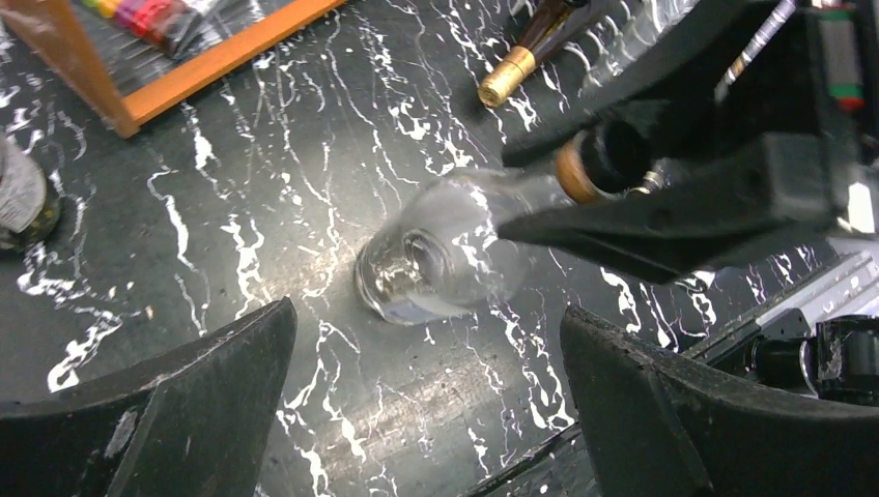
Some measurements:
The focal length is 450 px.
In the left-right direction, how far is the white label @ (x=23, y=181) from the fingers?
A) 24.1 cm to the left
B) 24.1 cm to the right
A
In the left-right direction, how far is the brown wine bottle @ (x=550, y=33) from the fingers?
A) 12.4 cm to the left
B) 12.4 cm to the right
B
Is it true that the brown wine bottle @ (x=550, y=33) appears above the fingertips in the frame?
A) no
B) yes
B
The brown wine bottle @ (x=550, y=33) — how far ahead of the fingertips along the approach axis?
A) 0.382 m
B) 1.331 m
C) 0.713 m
A
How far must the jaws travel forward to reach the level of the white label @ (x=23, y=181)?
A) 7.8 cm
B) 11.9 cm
B
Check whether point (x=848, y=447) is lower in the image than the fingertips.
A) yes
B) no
A
